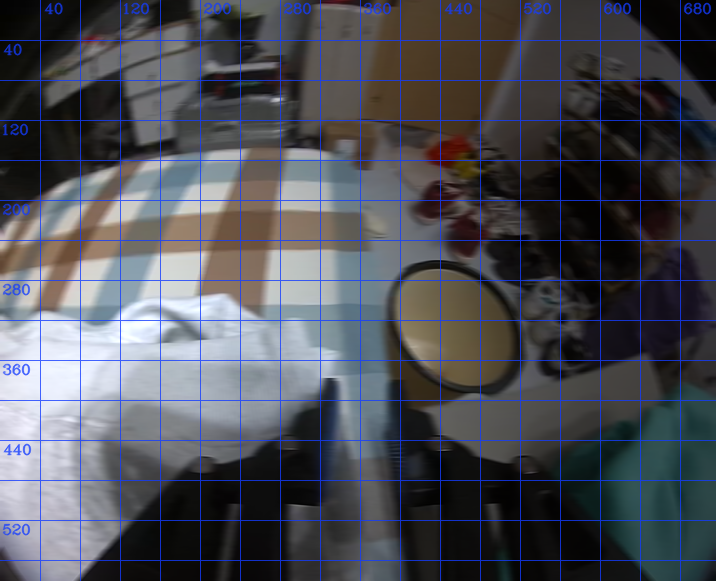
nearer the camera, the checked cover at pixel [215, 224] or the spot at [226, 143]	checked cover at pixel [215, 224]
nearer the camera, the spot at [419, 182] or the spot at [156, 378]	spot at [156, 378]
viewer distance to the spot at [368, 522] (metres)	0.14
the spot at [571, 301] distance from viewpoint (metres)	0.76
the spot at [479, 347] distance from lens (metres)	0.48
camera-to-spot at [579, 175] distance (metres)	0.76
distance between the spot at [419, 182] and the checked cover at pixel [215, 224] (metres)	1.03
